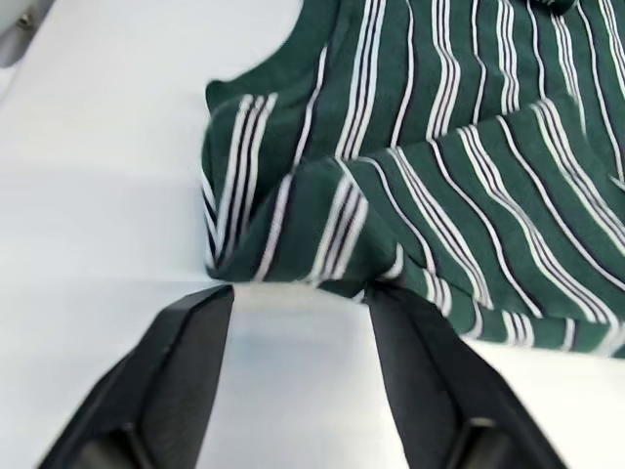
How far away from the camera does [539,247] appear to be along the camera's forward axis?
0.14m

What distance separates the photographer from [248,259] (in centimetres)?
9.2

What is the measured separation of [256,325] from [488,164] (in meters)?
0.13

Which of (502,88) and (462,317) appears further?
(502,88)

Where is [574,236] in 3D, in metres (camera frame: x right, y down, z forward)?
(0.125, -0.008, 0.140)

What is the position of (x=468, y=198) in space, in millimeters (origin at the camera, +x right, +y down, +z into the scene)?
(73, -26, 138)

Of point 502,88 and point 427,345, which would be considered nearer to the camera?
point 427,345

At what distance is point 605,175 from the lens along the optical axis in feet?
0.50

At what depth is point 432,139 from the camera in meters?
0.14

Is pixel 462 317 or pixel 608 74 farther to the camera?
pixel 608 74

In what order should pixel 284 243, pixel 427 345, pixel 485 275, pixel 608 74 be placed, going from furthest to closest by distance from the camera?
pixel 608 74, pixel 485 275, pixel 284 243, pixel 427 345

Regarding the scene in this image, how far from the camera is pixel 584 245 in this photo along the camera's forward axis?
139 millimetres

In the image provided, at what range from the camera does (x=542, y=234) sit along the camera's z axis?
13.9cm

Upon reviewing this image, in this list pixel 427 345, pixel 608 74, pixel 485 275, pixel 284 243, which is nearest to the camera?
pixel 427 345

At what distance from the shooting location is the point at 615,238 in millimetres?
140

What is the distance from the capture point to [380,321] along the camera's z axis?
0.09 m

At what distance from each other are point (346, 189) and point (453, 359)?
0.05 m

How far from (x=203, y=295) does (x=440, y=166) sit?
12.1 centimetres

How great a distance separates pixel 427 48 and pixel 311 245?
145 millimetres

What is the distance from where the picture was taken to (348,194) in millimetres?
82

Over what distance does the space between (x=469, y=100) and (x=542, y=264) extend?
0.09 m

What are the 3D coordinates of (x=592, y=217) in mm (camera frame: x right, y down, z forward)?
(136, -18, 143)

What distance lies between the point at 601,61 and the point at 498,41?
0.253ft
